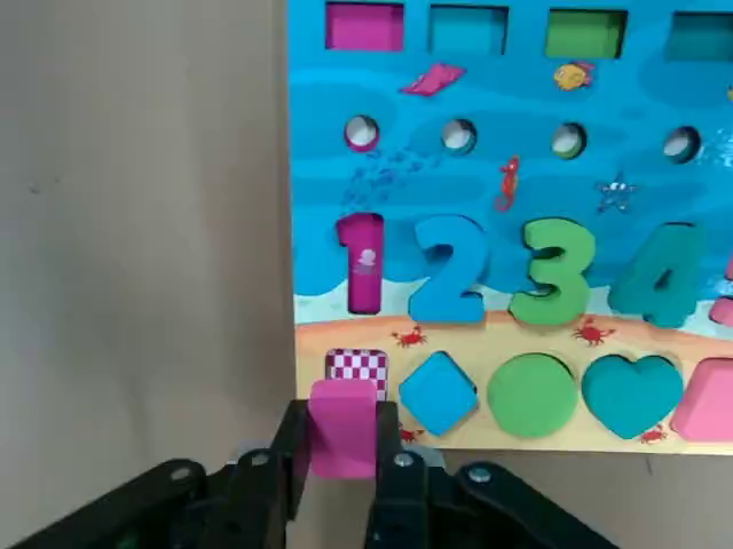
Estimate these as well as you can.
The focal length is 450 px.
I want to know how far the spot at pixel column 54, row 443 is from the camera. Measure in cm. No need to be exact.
Close to 19 cm.
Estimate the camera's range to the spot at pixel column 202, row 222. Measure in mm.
Close to 165 mm.
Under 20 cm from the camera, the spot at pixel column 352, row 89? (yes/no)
Yes.
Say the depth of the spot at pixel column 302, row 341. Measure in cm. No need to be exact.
I'd estimate 17 cm.
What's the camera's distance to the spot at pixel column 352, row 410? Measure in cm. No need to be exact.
Somewhere near 15 cm.
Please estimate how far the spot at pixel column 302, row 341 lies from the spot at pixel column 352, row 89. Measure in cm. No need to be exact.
About 9 cm apart.
